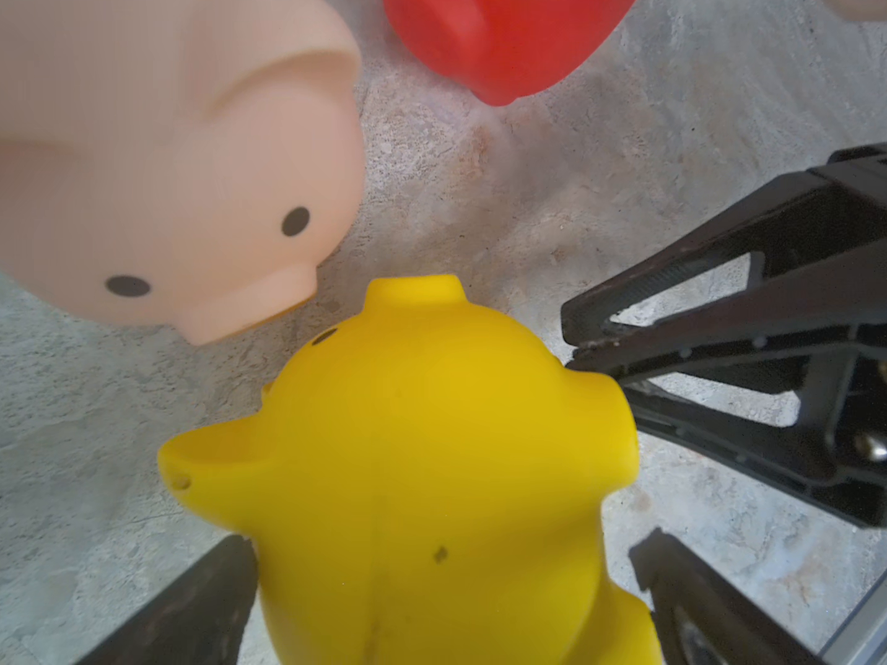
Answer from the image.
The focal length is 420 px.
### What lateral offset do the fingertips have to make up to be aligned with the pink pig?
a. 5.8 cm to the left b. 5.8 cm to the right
a

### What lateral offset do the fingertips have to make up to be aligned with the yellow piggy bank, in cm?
0.7 cm to the left

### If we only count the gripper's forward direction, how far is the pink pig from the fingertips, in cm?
1.9 cm

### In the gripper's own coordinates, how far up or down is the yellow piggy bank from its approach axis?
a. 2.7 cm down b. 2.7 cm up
b

